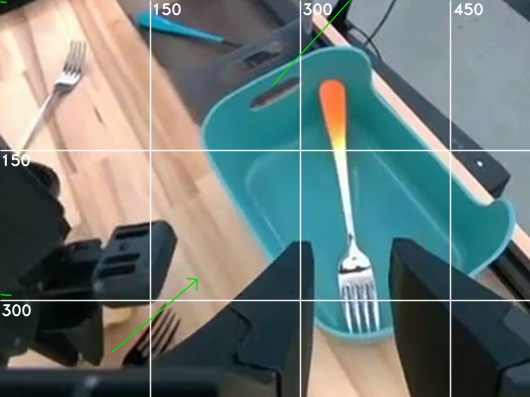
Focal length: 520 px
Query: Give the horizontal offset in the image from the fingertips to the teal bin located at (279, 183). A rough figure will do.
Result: 3 cm left
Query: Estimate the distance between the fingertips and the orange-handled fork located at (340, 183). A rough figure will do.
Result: 30 cm
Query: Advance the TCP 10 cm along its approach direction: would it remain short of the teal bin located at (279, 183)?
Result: Yes
